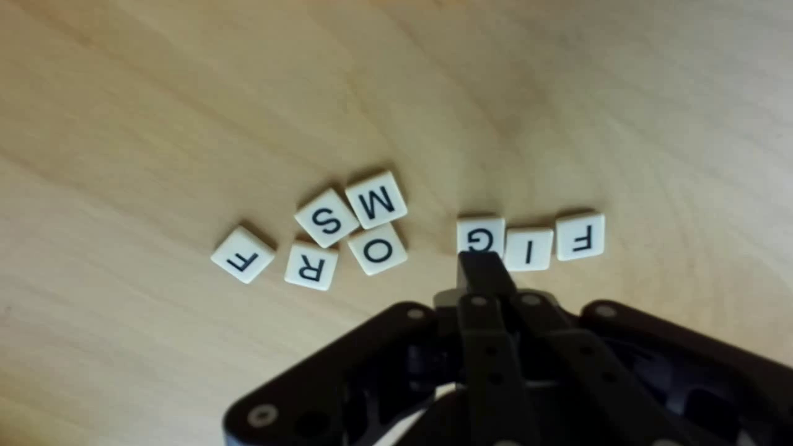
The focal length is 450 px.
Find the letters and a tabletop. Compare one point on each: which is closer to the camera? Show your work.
Letters: at (377, 249), depth ≈ 17.8 cm
Tabletop: at (186, 124), depth ≈ 15.7 cm
Compare the depths: 15.7 < 17.8
Answer: tabletop
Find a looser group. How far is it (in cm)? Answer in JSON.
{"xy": [327, 220], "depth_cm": 17.2}
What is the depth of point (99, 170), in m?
0.164
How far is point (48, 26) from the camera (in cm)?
14.2
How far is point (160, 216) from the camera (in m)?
0.173
